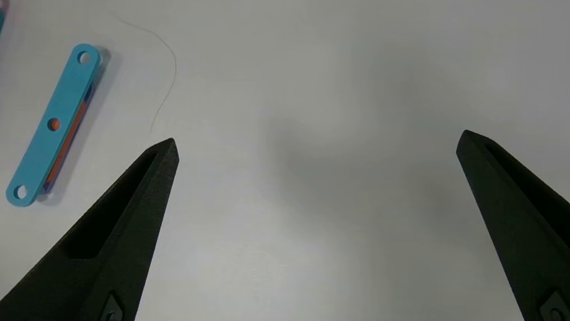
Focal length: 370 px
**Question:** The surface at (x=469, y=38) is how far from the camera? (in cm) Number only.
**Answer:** 24.4

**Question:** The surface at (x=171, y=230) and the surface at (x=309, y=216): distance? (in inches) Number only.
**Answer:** 3.7

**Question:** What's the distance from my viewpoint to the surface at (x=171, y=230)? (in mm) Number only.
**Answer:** 246

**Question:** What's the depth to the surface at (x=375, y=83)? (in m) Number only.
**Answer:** 0.246

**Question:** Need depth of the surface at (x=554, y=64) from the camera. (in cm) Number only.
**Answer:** 23.8

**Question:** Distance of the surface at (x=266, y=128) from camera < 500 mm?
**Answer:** yes

